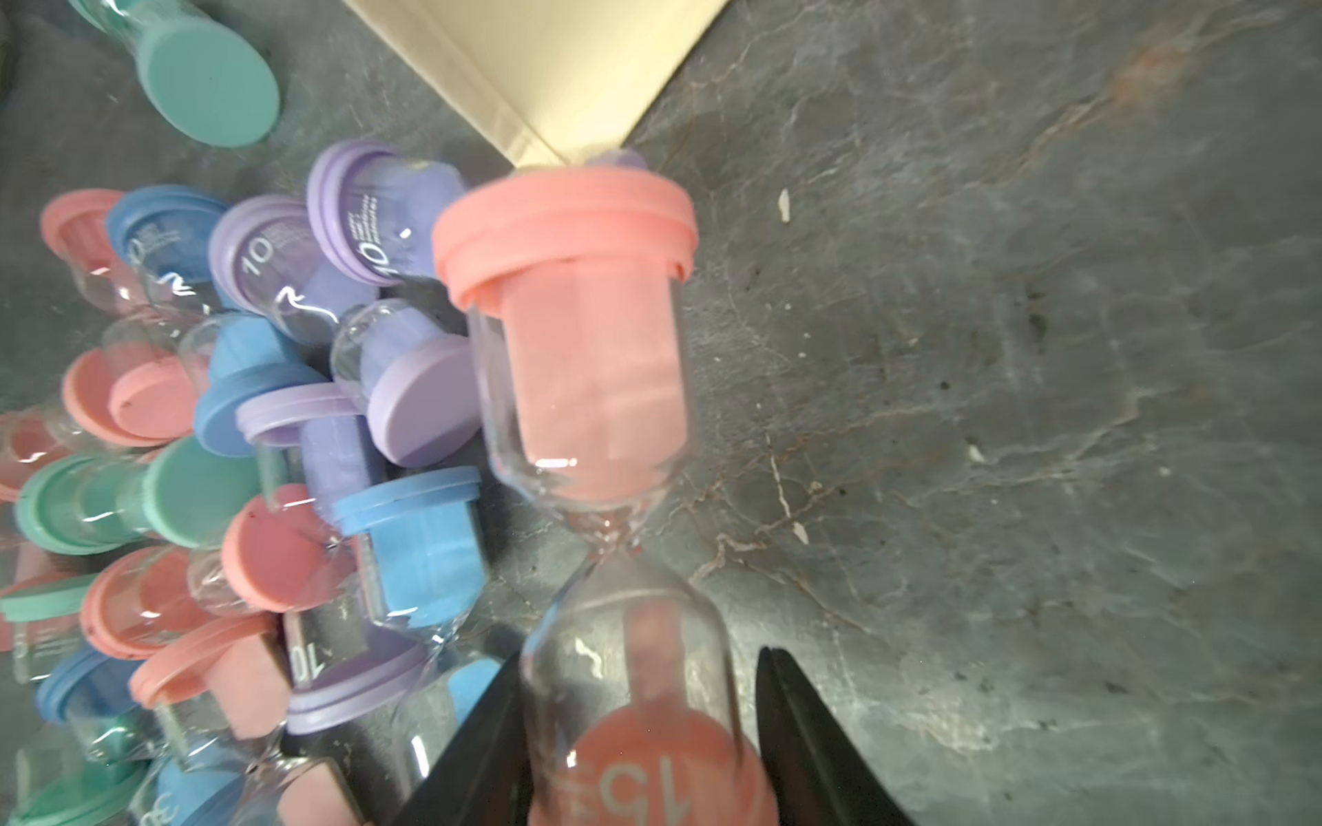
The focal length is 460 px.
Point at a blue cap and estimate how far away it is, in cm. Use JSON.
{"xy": [107, 672], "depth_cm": 19.8}
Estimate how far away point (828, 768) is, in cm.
5.9
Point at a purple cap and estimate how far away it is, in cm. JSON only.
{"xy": [355, 686], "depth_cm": 14.7}
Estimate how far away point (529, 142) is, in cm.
14.9
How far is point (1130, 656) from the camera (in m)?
0.109
